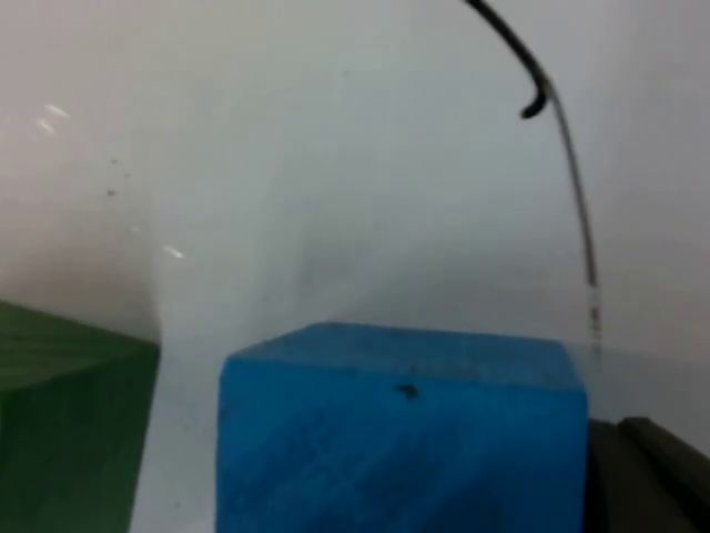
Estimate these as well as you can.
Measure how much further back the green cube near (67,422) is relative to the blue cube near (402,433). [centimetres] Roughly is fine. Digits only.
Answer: 3
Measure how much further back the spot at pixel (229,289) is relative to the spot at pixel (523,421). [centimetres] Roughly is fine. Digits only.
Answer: 6
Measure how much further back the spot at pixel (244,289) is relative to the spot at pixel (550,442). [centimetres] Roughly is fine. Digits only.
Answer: 6
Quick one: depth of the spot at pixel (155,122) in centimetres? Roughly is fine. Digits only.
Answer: 15
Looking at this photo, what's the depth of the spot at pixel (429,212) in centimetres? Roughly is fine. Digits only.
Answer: 14
